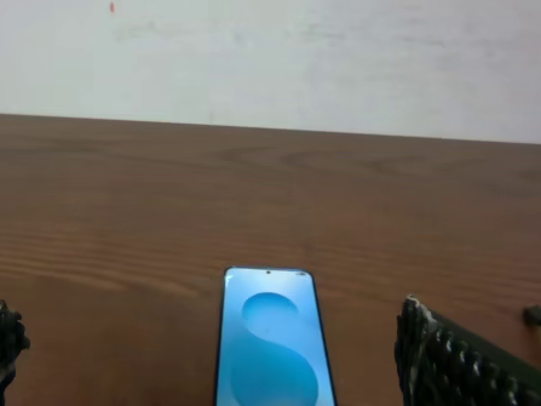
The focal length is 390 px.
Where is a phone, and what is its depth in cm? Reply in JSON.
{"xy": [272, 352], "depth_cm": 26.6}
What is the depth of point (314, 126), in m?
0.604
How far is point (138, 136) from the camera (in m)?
0.574
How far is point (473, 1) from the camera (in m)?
0.501
